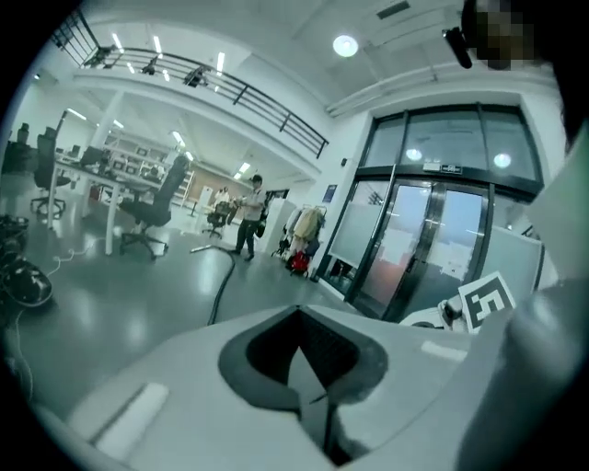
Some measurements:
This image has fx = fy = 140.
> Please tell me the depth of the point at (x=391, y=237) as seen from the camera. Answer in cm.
195.4 cm
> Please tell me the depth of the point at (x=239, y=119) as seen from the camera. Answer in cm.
218.3 cm
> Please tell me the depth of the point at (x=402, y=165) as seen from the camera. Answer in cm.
193.2 cm
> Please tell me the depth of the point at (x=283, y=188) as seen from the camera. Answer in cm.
513.6 cm
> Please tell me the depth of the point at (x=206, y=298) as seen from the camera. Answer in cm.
109.9 cm
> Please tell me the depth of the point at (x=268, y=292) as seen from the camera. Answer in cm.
172.3 cm
